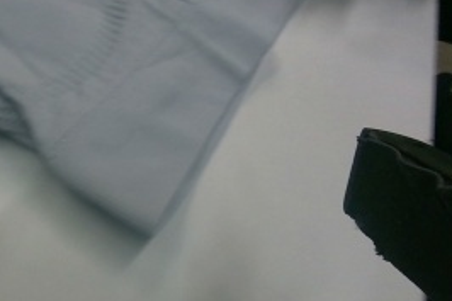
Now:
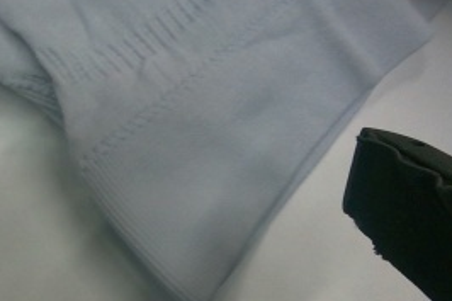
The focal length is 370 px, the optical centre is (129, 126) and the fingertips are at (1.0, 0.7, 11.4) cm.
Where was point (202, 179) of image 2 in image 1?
[138, 150]
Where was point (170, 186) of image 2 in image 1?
[115, 157]
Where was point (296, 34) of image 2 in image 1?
[183, 54]
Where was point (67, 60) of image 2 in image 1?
[26, 90]
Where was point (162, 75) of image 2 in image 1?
[95, 91]
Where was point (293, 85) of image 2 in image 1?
[189, 87]
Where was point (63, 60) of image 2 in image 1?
[23, 90]
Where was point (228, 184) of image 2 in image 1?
[157, 152]
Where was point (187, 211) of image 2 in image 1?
[131, 171]
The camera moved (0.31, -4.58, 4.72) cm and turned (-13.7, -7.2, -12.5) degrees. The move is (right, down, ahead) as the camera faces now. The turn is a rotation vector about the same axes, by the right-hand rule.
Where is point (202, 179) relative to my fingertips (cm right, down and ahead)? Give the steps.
Match in image 1: (138, 150)
Lens distortion: small
Without the rotation = (138, 150) rotated by (13.7, 7.2, 12.5) degrees = (189, 68)
Parallax in y = 68 - 179 = -111 px
Pixels from centre = 68 - 126 = -58 px
Depth = (focal length * move down - pixels from centre * move ahead) / parallax = (370 * (-4.58) - (-58) * 4.72) / (-111) = (-1694.6 - (-273.76)) / (-111) = -1420.84 / (-111) = 12.8 cm
Right of the camera = (x - centre x) * depth / focal length = (202 - 129) * 12.8 / 370 = 2.5 cm
Down from the camera = (y - centre y) * depth / focal length = (179 - 126) * 12.8 / 370 = 1.8 cm
Offset = (right, down, depth) - fingertips = (2.5, 1.8, 12.8) - (1.0, 0.7, 11.4) = (1.5, 1.1, 1.4) cm
Between the fingers? maybe
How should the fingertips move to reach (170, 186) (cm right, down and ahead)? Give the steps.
Match in image 1: (115, 157)
Lens distortion: small
Without the rotation = (115, 157) rotated by (13.7, 7.2, 12.5) degrees = (165, 70)
Parallax in y = 70 - 186 = -116 px
Pixels from centre = 70 - 126 = -56 px
Depth = (focal length * move down - pixels from centre * move ahead) / parallax = (370 * (-4.58) - (-56) * 4.72) / (-116) = (-1694.6 - (-264.32)) / (-116) = -1430.28 / (-116) = 12.3 cm
Right of the camera = (x - centre x) * depth / focal length = (170 - 129) * 12.3 / 370 = 1.4 cm
Down from the camera = (y - centre y) * depth / focal length = (186 - 126) * 12.3 / 370 = 2.0 cm
Offset = (right, down, depth) - fingertips = (1.4, 2.0, 12.3) - (1.0, 0.7, 11.4) = (0.4, 1.3, 0.9) cm
Between the fingers? maybe
